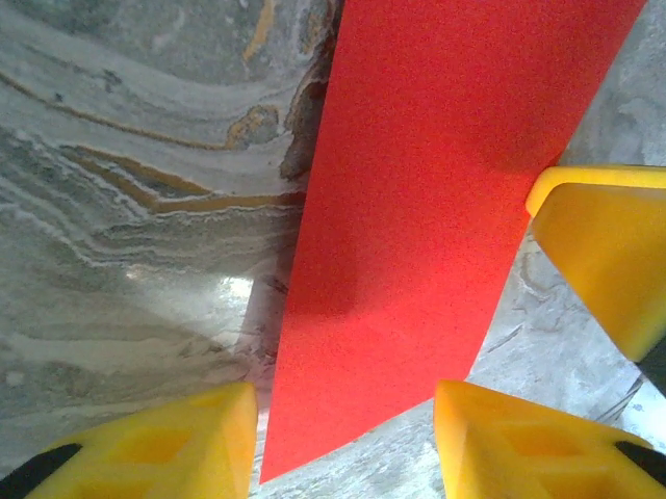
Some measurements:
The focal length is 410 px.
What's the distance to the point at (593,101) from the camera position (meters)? Around 0.131 meters.
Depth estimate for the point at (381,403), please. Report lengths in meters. Around 0.142 meters.
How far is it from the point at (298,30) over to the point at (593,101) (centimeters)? Around 11.1 centimeters.
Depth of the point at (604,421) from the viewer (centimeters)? Around 55.7 centimeters.
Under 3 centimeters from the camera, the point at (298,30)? No.
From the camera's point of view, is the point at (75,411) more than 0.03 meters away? Yes.
